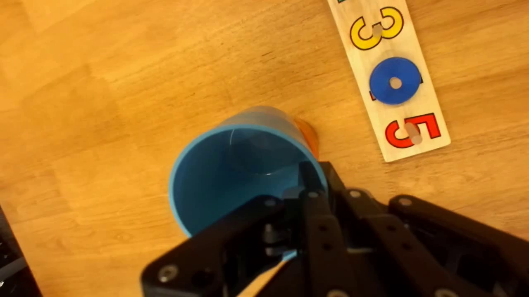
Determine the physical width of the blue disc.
0.038 meters
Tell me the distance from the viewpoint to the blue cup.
0.232 meters
